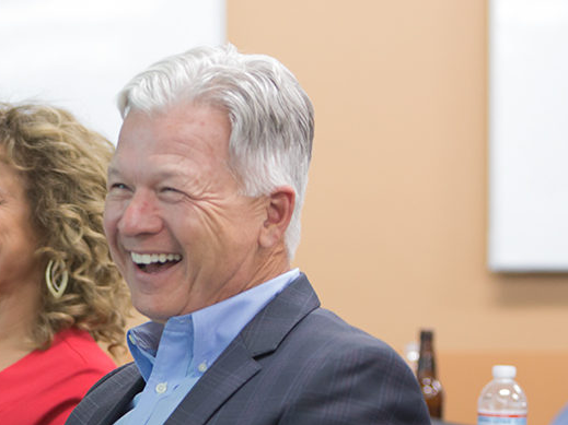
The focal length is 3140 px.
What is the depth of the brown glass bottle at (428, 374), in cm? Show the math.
Opposite edges: (421, 329), (436, 419)
Physical size ≈ 13.3 cm
Size in the image = √((436 - 421)² + (419 - 329)²) = 91 px
Depth = focal length · physical size / size in the image = 3140 · 13.3 / 91 = 458.9 cm
